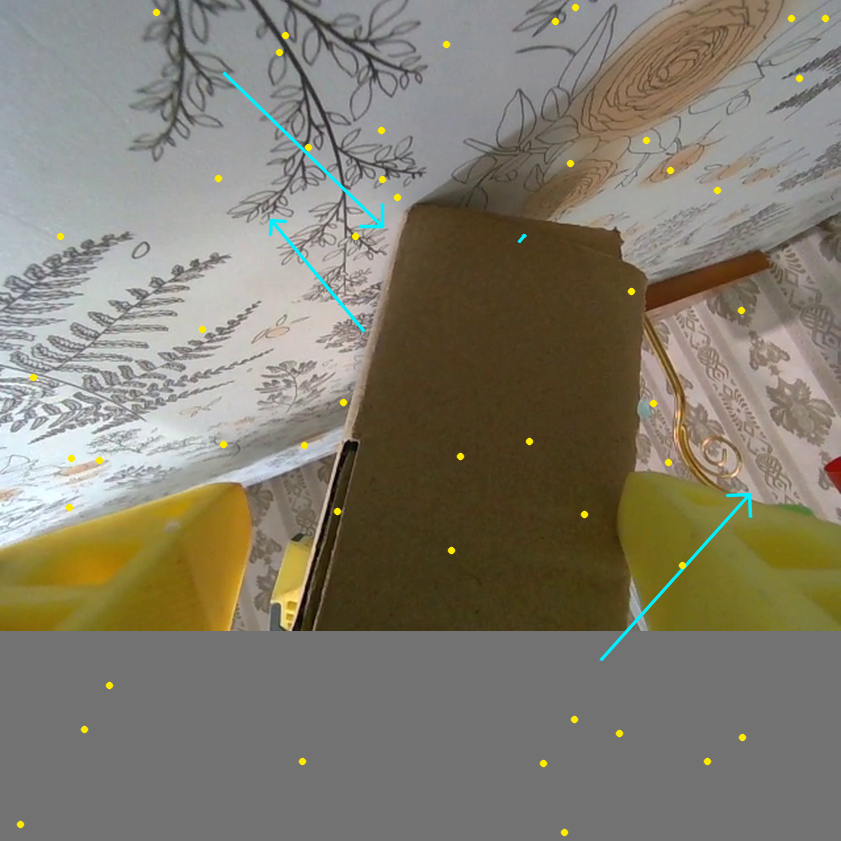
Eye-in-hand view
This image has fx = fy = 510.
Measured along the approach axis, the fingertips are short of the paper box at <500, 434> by 0.6 cm.
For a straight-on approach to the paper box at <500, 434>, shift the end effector 1.2 cm right and 1.1 cm up.
